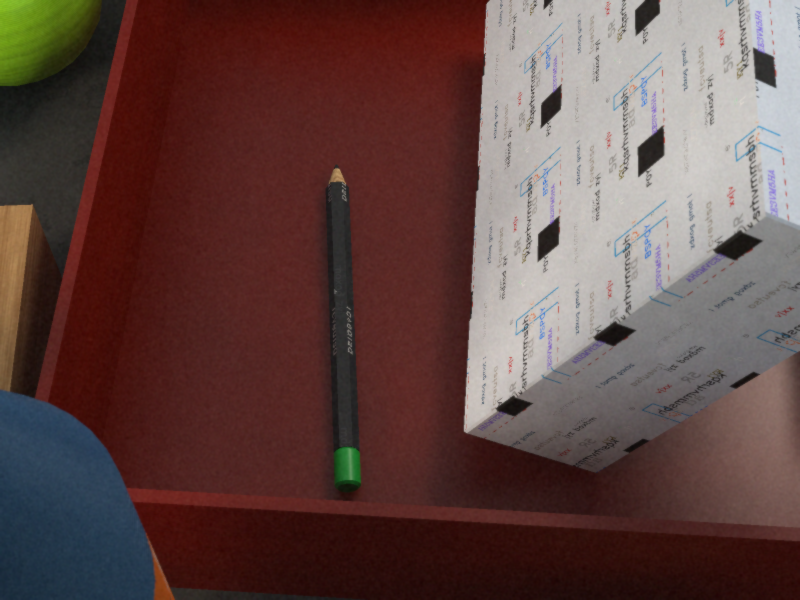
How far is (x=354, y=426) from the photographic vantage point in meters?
0.532

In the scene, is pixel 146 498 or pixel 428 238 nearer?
pixel 146 498

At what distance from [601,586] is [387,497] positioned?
0.287 ft

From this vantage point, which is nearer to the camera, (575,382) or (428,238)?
(575,382)

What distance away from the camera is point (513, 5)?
58.7cm

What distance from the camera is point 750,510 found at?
51.9cm

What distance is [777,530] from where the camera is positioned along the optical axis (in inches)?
17.26

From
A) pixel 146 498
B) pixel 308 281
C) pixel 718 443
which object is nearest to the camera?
pixel 146 498

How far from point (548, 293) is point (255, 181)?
0.554 feet

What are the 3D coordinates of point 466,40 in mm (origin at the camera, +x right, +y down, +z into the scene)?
(30, -116, 640)

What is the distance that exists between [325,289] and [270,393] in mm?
51

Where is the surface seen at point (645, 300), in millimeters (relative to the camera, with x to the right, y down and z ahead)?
(73, 0, 425)

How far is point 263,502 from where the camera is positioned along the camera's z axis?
1.464 feet

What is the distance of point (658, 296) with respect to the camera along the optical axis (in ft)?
1.385

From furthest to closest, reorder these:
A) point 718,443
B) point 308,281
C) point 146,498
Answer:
point 308,281 > point 718,443 > point 146,498

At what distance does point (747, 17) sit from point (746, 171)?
0.053 metres

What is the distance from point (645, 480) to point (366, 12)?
0.834 ft

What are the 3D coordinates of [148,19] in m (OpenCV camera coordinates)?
(-0.101, -0.113, 0.577)

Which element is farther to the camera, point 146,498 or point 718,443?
point 718,443

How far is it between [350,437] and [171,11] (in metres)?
0.212

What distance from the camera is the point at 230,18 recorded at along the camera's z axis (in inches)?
25.55

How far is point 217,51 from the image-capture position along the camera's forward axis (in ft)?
2.096

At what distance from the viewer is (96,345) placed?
523mm
